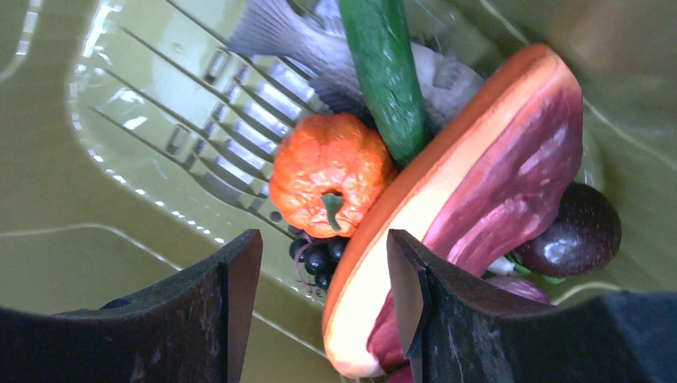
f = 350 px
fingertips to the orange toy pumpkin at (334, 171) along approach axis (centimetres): 5.1
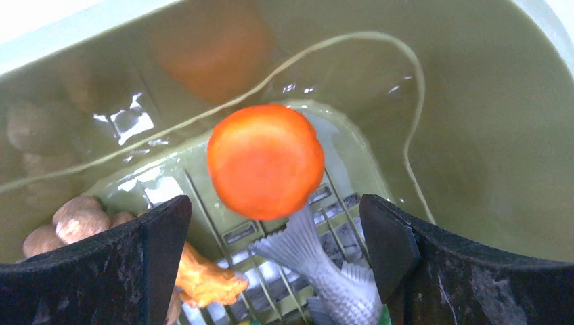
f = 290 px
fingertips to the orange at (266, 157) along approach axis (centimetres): 2.6
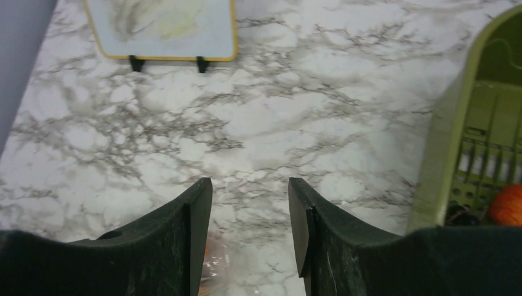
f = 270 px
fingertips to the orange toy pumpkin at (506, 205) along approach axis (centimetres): 6.6
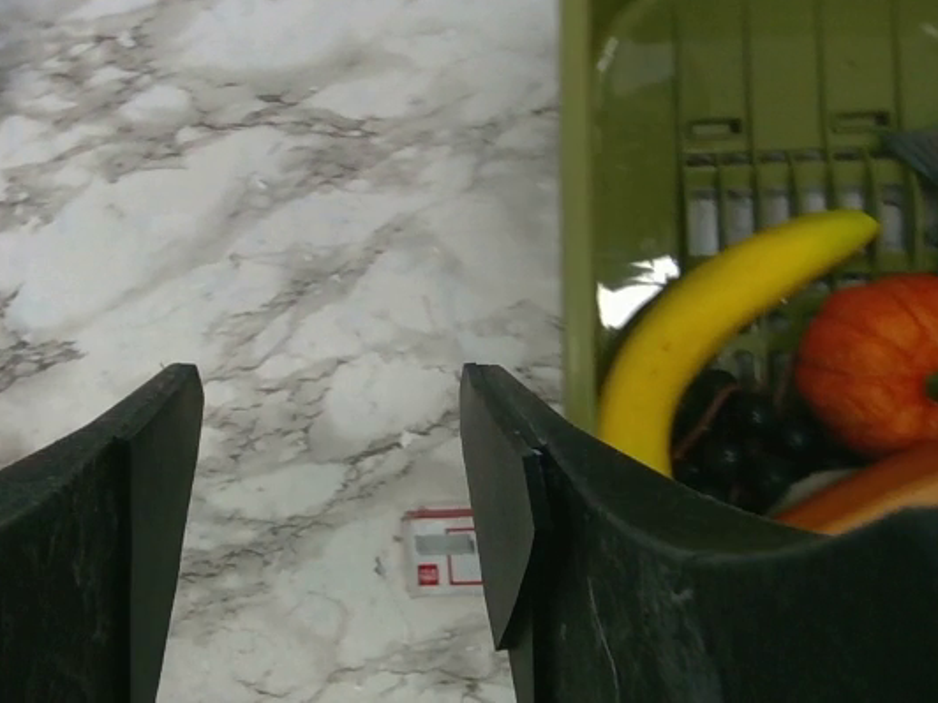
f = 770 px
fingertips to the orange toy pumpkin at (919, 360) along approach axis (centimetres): 7.4
